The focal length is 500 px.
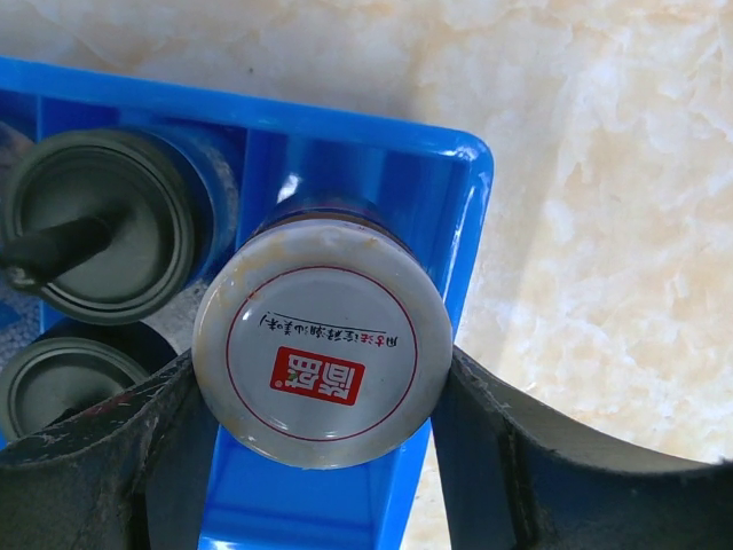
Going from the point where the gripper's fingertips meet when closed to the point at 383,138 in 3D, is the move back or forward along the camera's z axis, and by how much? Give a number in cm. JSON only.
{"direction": "forward", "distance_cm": 2.4}

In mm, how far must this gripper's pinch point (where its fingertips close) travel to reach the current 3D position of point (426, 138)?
80

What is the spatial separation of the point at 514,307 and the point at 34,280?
0.775 feet

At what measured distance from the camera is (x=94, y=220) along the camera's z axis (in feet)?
0.47

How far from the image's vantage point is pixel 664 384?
0.990 ft

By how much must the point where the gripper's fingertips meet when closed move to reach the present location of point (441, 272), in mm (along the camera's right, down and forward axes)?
(40, -22, 41)

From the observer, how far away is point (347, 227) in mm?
113

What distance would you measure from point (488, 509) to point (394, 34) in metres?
0.22

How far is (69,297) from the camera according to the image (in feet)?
0.50

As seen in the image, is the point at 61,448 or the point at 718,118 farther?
the point at 718,118

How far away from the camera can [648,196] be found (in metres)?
0.27

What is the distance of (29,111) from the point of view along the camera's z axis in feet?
0.76

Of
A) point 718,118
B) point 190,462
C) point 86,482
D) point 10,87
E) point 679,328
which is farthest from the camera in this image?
point 679,328

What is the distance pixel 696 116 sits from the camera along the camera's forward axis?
258 mm

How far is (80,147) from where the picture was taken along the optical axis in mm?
142

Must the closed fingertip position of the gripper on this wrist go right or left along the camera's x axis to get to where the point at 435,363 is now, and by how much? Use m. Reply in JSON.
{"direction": "right", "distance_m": 0.028}

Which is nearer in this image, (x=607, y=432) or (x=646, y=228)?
(x=646, y=228)

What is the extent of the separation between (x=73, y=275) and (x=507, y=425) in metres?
0.14

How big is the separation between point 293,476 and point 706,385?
0.25 metres

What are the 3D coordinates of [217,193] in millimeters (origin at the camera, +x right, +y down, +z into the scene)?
(-55, -30, 180)

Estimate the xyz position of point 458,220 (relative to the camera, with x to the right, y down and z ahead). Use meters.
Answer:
(0.033, -0.020, 0.181)

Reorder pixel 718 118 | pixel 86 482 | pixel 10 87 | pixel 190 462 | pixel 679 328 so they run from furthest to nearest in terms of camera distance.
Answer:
pixel 679 328
pixel 718 118
pixel 10 87
pixel 190 462
pixel 86 482

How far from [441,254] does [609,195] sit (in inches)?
5.18

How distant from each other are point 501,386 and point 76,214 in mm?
130

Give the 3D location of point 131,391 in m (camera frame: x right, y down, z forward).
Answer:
(-0.048, 0.024, 0.097)

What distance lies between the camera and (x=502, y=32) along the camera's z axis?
0.24 m

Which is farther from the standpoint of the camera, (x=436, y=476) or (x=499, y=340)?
(x=436, y=476)
